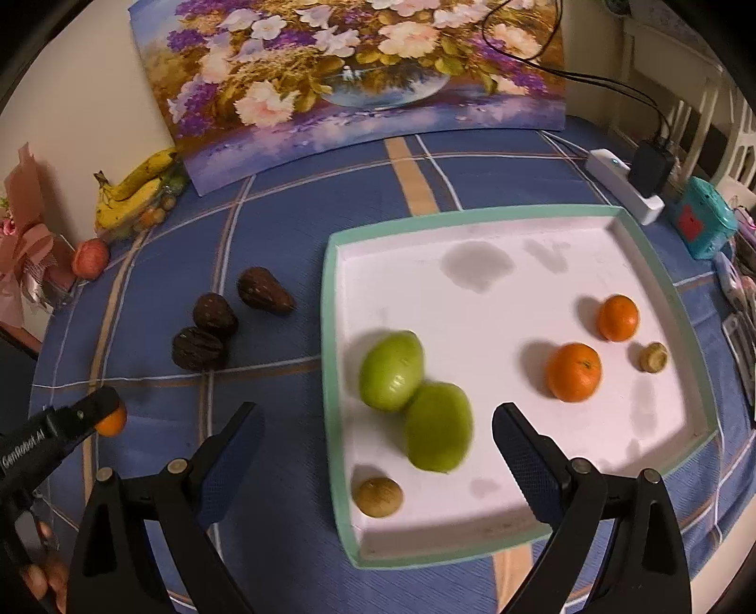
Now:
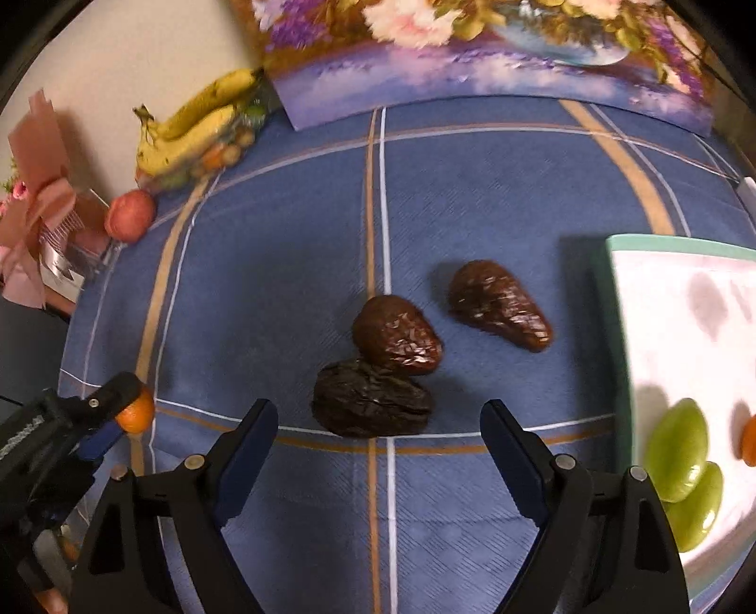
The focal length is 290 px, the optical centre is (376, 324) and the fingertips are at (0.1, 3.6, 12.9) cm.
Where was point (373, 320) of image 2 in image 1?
[199, 305]
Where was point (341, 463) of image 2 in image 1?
[189, 392]
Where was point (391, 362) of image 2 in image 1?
[205, 325]
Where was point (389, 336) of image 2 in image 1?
[203, 310]
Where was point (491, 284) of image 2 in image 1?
[251, 279]
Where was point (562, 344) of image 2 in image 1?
[306, 310]
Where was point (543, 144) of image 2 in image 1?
[344, 182]
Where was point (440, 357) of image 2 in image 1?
[230, 322]
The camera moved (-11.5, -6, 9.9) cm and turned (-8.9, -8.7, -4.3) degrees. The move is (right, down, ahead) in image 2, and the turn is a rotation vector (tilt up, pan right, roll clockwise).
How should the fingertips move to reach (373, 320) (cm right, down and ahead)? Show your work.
Match in image 1: (199, 305)
Lens distortion: too large to triangulate
Depth ~ 13.3 cm
Right of the camera = (x - centre x) * depth / focal length = (373 - 376) * 13.3 / 290 = -0.1 cm
Down from the camera = (y - centre y) * depth / focal length = (320 - 324) * 13.3 / 290 = -0.2 cm
From the fingertips = (right, down, depth) - fingertips = (-0.1, -0.2, 13.3) - (0.1, 3.6, 12.9) = (-0.2, -3.8, 0.4) cm
Between the fingers? no
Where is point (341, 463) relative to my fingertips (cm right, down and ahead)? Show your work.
Match in image 1: (189, 392)
Lens distortion: large, but it has little effect on this depth
Without the rotation = (189, 392) rotated by (8.9, 8.7, 4.3) degrees = (247, 331)
Disparity in y = 331 - 463 = -132 px
Pixels from centre = 331 - 324 = 7 px
Depth = (focal length * move down - pixels from centre * move ahead) / disparity = (290 * (-6) - 7 * 9.9) / (-132) = (-1740 - 69.3) / (-132) = -1809.3 / (-132) = 13.7 cm
Right of the camera ~ -1.8 cm
Down from the camera ~ 7.2 cm
From the fingertips = (right, down, depth) - fingertips = (-1.8, 7.2, 13.7) - (0.1, 3.6, 12.9) = (-1.9, 3.6, 0.8) cm
Between the fingers? no
